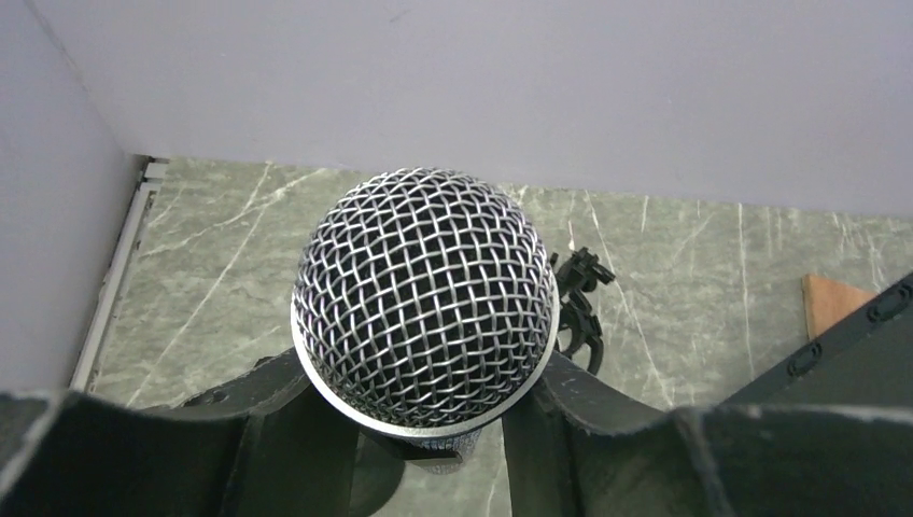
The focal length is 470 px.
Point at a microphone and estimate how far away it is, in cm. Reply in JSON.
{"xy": [425, 303], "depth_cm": 8.5}
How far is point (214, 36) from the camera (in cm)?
43.3
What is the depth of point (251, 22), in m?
0.420
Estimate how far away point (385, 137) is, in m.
0.553
